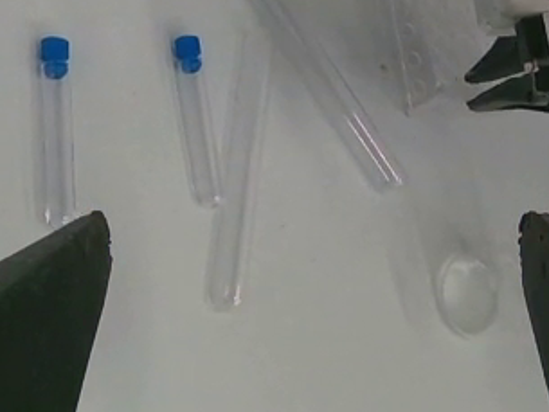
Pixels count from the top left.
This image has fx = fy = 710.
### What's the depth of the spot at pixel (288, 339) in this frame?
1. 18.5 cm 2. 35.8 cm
2

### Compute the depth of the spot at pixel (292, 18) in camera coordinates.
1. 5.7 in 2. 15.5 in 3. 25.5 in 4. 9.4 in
2

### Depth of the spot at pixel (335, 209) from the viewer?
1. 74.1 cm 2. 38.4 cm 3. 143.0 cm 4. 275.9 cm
2

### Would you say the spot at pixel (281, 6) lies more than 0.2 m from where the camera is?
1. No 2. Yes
2

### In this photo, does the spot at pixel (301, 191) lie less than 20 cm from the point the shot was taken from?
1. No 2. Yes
1

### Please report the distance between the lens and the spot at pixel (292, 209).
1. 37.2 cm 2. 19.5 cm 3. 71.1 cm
1

